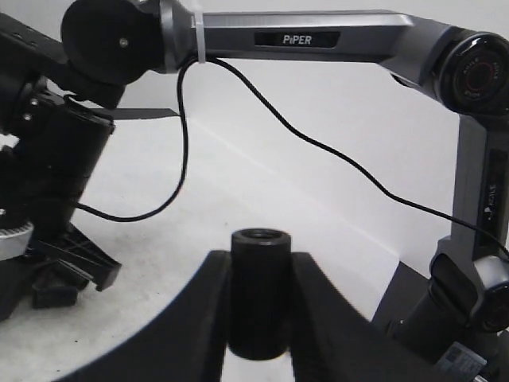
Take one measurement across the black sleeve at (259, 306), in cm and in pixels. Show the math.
Actual span ≈ 3.5 cm
Endpoints: (258, 361), (262, 228)
Span in pixels = √((262 − 258)² + (361 − 228)²) = 133 px
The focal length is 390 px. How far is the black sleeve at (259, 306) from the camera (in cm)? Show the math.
Distance from the camera = focal length × actual span / span in pixels = 390 × 3.5 / 133 = 10.3 cm
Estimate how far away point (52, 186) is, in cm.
28.6
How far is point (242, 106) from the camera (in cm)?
86.6
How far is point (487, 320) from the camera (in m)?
0.418
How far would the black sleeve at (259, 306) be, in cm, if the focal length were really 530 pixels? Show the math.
Distance from the camera = focal length × actual span / span in pixels = 530 × 3.5 / 133 = 13.9 cm
